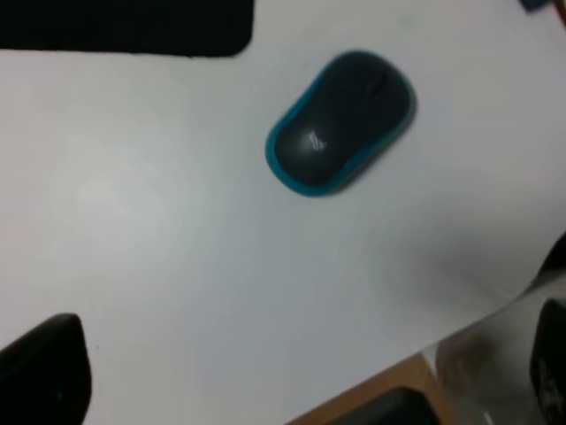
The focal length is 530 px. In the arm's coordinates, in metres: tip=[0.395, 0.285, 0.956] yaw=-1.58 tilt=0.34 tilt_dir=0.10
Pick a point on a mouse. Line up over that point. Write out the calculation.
Mouse: pixel (356, 106)
Going straight down, the gripper lands at: (305, 241)
Offset right in the image ≈ 0.030 m
Offset up in the image ≈ 0.080 m
Image right, in the arm's axes = (cos(yaw), sin(yaw)) = (cos(-1.58), sin(-1.58)) = (-0.009, -1.000)
Image up, in the arm's axes = (-sin(yaw), cos(yaw)) = (1.000, -0.009)
Move = offset right * image right + offset up * image up = 0.030 * (-0.009, -1.000) + 0.080 * (1.000, -0.009) = (0.080, -0.031) m
Goal = tip + move = (0.395, 0.285) + (0.080, -0.031) = (0.475, 0.254) m
Distance to move = sqrt(0.080^2 + (-0.031)^2) = 0.086 m
Lined up to begin with (within 0.02 m)? 0.086 >= 0.02, so no
